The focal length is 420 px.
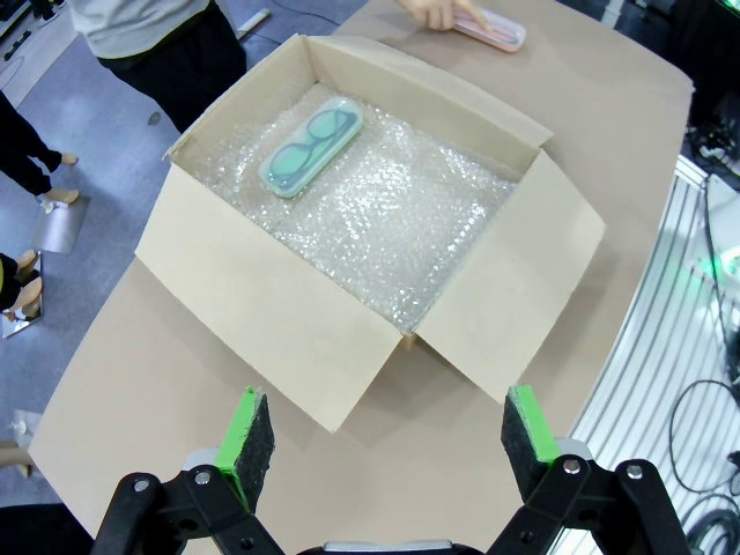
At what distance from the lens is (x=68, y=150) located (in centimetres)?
179.4

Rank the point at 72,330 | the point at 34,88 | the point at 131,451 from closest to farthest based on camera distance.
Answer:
the point at 131,451 → the point at 72,330 → the point at 34,88

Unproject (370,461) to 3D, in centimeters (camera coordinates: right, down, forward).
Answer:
(0.1, 19.8, 43.9)

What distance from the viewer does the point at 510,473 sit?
1.380 feet

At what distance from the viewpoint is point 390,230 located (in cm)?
50.0

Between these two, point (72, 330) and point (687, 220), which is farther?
point (72, 330)

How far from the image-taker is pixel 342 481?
1.428ft

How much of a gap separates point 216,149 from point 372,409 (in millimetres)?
384

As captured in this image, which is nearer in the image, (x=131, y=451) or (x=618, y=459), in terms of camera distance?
(x=131, y=451)

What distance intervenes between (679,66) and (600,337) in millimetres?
1747

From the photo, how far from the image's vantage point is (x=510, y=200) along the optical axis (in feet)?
1.295

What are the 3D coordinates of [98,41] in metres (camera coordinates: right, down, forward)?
(-0.573, -0.514, 0.646)

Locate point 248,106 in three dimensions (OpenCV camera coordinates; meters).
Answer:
(-0.164, -0.238, 0.514)

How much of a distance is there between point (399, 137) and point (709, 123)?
74.20 inches

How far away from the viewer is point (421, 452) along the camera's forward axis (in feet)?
1.435

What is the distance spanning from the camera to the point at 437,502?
16.51 inches

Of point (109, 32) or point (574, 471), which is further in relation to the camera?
point (109, 32)

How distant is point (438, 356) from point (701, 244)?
597mm

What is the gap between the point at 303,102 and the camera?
570 millimetres

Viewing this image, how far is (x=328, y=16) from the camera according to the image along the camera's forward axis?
6.050 feet

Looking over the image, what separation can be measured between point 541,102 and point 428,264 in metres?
0.324

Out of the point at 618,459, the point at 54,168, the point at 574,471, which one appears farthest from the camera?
the point at 54,168

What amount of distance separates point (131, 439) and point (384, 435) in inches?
13.09
